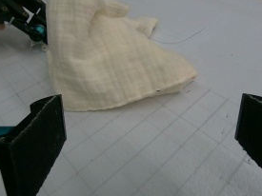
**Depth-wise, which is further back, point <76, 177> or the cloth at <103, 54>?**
the cloth at <103, 54>

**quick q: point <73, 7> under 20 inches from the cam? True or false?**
true

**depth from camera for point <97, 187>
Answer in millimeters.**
143 millimeters

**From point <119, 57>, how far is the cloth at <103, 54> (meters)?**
0.016 meters

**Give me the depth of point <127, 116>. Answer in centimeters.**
18.6 centimeters

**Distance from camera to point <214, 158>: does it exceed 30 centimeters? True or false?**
false

